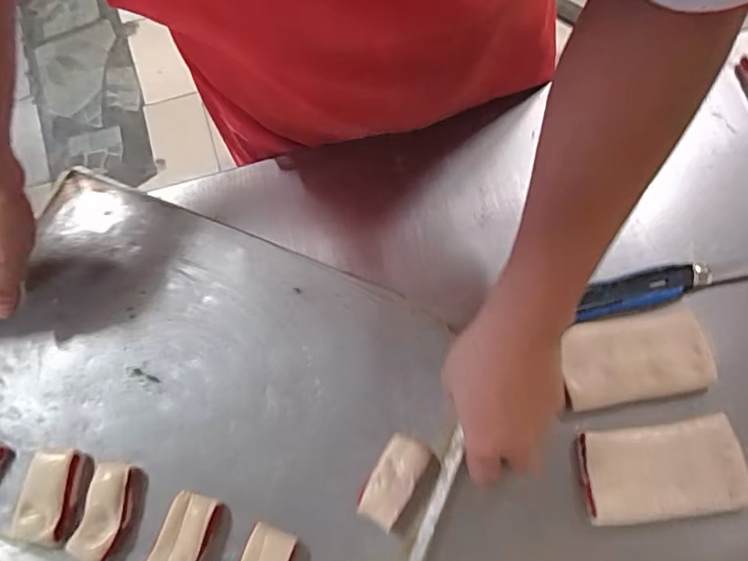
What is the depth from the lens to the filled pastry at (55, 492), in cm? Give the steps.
Opposite edges: (67, 449), (34, 545)
True size across the view ≈ 8.4 cm
Size in the image = sqrt((67 - 34)^2 + (545 - 449)^2) = 102 px
Focal length ≈ 510 px
Depth = focal length * true size / size in the image = 510 * 8.4 / 102 = 42.0 cm
